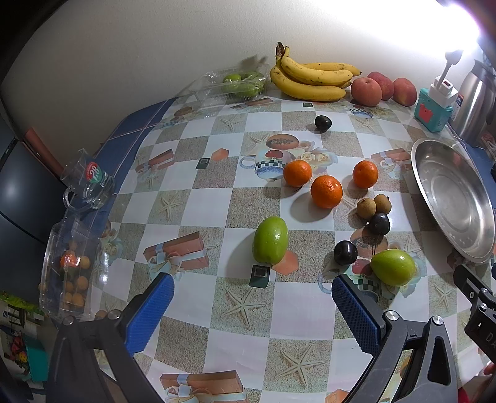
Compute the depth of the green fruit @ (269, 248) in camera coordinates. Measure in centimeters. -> 18
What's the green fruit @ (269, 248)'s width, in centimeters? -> 3
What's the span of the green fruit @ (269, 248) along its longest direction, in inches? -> 2
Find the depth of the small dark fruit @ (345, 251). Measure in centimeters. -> 18
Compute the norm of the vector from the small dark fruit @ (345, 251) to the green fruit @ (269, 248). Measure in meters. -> 0.08
